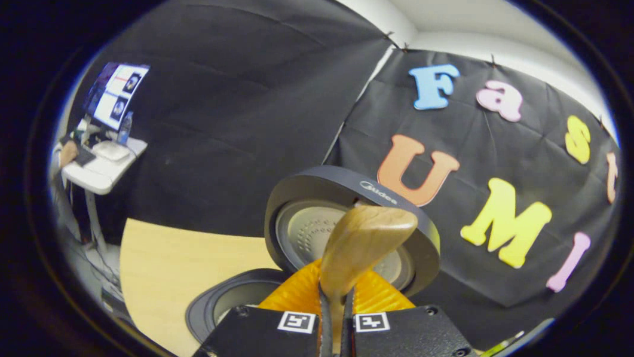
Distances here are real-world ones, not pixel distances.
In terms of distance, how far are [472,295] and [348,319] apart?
76.9 centimetres

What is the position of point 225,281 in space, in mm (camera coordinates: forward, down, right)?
(224, 170, -141)

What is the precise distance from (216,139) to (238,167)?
223mm

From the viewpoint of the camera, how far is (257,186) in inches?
40.45

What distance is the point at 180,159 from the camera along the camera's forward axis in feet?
2.764

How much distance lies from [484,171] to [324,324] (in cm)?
81.8

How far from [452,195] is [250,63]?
1.228 m

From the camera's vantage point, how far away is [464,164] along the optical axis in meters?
0.600

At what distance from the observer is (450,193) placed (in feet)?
1.997

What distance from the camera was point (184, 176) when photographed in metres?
0.879

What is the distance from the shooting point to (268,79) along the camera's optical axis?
3.055 feet

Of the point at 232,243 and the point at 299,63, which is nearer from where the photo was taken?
the point at 232,243

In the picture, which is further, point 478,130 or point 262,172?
point 262,172

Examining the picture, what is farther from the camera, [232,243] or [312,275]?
[232,243]

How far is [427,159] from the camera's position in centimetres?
69.8

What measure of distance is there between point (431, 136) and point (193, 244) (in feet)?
3.195

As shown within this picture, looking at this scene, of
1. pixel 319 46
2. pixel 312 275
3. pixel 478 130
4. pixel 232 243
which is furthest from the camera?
pixel 319 46

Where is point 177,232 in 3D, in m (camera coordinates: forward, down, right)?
(0.402, 0.159, -0.388)

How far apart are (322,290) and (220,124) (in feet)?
3.458

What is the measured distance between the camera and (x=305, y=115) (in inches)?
36.13

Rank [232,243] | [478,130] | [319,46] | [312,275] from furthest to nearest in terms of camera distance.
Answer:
[319,46] → [478,130] → [232,243] → [312,275]

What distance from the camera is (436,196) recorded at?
64.0cm

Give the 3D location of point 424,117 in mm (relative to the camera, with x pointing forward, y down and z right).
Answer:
(763, -335, 500)
